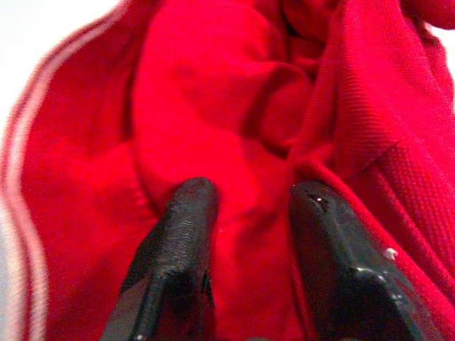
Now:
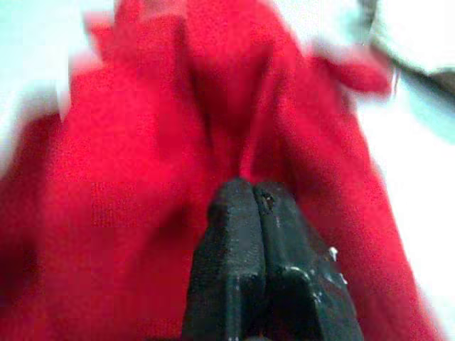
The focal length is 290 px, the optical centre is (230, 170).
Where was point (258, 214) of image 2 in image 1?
on the gripper
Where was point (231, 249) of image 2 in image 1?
on the gripper
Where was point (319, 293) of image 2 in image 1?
on the gripper
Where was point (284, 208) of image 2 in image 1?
on the gripper
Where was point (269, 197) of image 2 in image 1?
on the gripper
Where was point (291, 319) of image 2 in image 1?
on the gripper
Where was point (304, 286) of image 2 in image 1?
on the gripper
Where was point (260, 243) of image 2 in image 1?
on the gripper
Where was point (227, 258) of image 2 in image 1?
on the gripper
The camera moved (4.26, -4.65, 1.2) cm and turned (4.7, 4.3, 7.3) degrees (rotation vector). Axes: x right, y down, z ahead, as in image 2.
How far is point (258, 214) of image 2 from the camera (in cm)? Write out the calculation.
Same point in image 1: it moves with the camera, so can't triangulate
Depth ≈ 7.1 cm
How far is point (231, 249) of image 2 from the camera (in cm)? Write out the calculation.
Same point in image 1: it moves with the camera, so can't triangulate
Depth ≈ 6.0 cm
